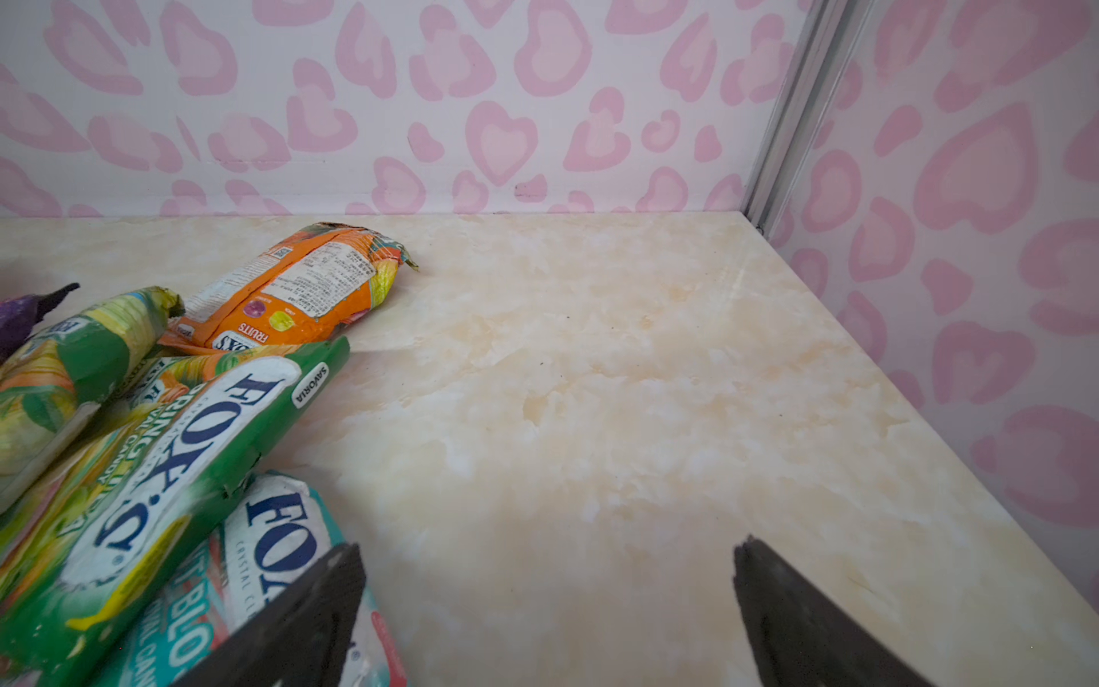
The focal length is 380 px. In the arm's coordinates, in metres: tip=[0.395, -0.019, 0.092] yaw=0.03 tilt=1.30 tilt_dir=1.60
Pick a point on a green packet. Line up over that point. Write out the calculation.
Green packet: pixel (131, 499)
Spot straight below the gripper: (544, 654)
Error right in the image ≈ -0.146 m
Error up in the image ≈ 0.029 m
Image right, in the arm's axes = (cos(yaw), sin(yaw)) = (cos(0.03), sin(0.03)) = (1.000, 0.030)
Image up, in the arm's axes = (-sin(yaw), cos(yaw)) = (-0.030, 1.000)
Move = error right × image right + error up × image up = -0.146 × (1.000, 0.030) + 0.029 × (-0.030, 1.000) = (-0.147, 0.025) m
Target = tip + move = (0.395, -0.019) + (-0.147, 0.025) = (0.248, 0.006) m
Length of the move = √((-0.147)² + 0.025²) = 0.149 m
Lined up before moving (within 0.02 m)? 0.149 ≥ 0.02, so no
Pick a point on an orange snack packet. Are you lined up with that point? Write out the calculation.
Orange snack packet: pixel (318, 280)
Spot straight below the gripper: (544, 654)
Error right in the image ≈ -0.154 m
Error up in the image ≈ 0.183 m
Image right, in the arm's axes = (cos(yaw), sin(yaw)) = (cos(0.03), sin(0.03)) = (1.000, 0.030)
Image up, in the arm's axes = (-sin(yaw), cos(yaw)) = (-0.030, 1.000)
Move = error right × image right + error up × image up = -0.154 × (1.000, 0.030) + 0.183 × (-0.030, 1.000) = (-0.159, 0.178) m
Target = tip + move = (0.395, -0.019) + (-0.159, 0.178) = (0.236, 0.159) m
Length of the move = √((-0.159)² + 0.178²) = 0.239 m
Lined up (within 0.02 m)? 0.239 ≥ 0.02, so no
